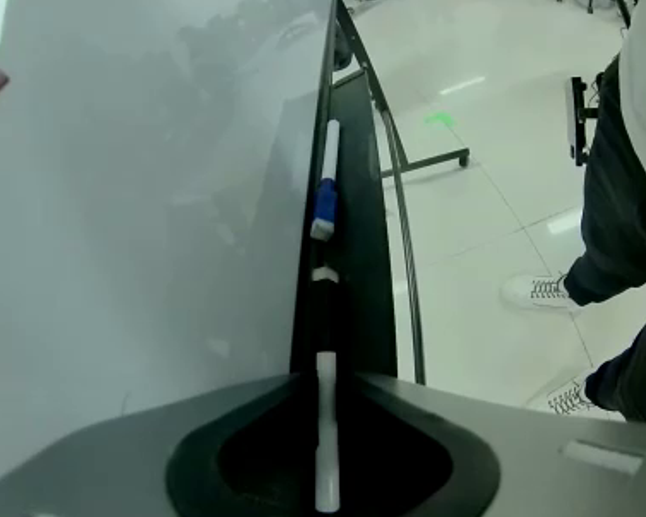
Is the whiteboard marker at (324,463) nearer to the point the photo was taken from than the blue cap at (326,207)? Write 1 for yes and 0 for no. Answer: 1
